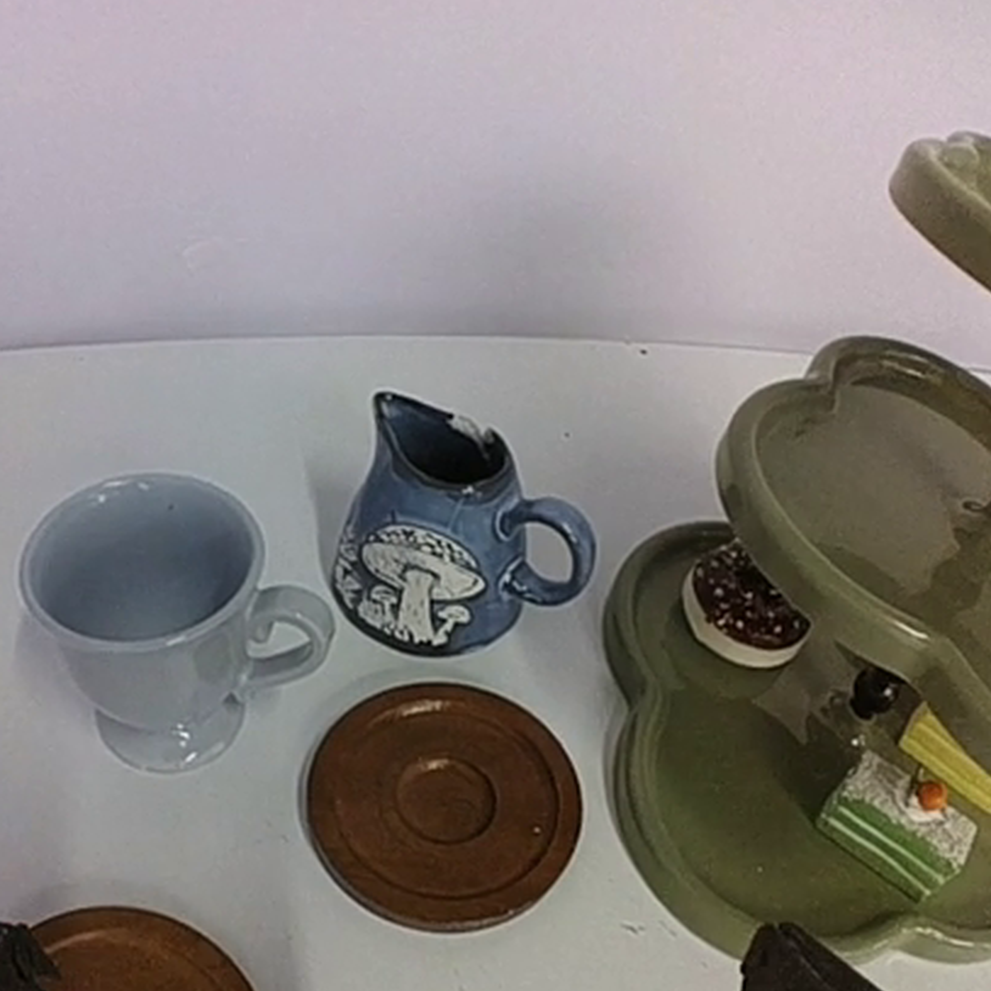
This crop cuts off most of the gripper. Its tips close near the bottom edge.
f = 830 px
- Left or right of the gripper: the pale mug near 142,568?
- left
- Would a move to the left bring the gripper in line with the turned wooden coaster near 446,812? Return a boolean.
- false
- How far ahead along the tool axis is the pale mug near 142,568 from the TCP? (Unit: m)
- 0.229 m
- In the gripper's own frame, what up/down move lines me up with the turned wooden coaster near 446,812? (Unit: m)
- 0.139 m down
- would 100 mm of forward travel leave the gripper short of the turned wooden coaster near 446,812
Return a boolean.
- true
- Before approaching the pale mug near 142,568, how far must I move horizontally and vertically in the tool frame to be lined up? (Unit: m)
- 0.102 m left / 0.055 m down
